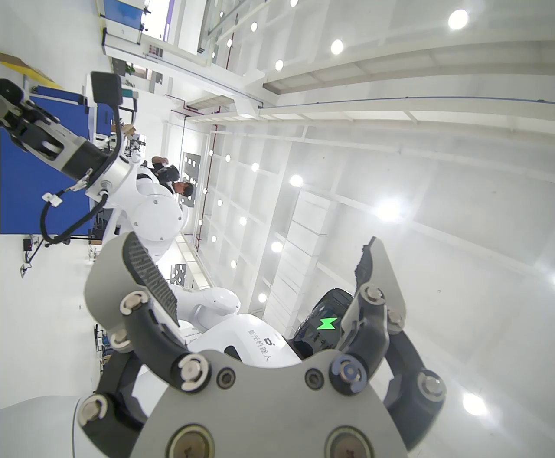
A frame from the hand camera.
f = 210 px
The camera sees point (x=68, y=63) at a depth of 111 in.
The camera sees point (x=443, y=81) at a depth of 127 in.
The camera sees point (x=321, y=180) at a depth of 217 in.
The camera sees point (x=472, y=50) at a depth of 101 in.
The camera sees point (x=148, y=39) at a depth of 183 in.
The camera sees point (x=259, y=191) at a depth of 270 in.
